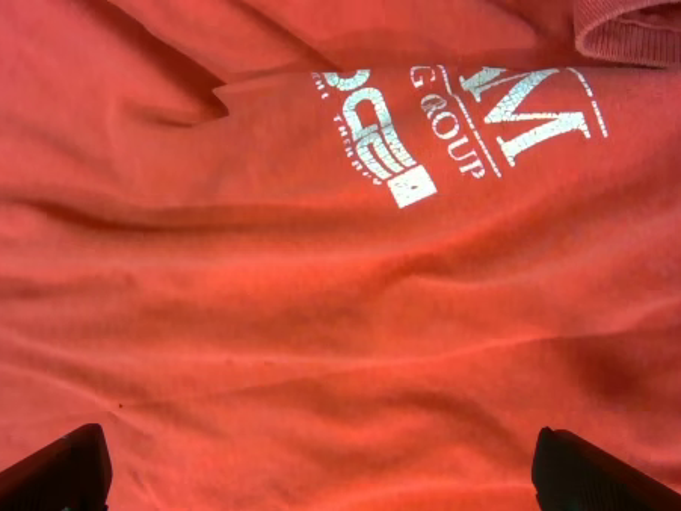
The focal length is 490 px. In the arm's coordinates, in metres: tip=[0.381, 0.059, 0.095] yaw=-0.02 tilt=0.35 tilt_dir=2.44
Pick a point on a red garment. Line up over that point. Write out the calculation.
Red garment: at (317, 266)
Where the gripper would land: (406, 305)
Gap right in the image ≈ -0.037 m
Gap up in the image ≈ 0.013 m
Image right, in the arm's axes = (cos(yaw), sin(yaw)) = (cos(-0.02), sin(-0.02)) = (1.000, -0.020)
Image up, in the arm's axes = (-sin(yaw), cos(yaw)) = (0.020, 1.000)
Move = gap right × image right + gap up × image up = -0.037 × (1.000, -0.020) + 0.013 × (0.020, 1.000) = (-0.037, 0.014) m
Goal = tip + move = (0.381, 0.059) + (-0.037, 0.014) = (0.344, 0.073) m
Length of the move = √((-0.037)² + 0.014²) = 0.040 m
Lined up to begin with (within 0.02 m)? 0.040 ≥ 0.02, so no
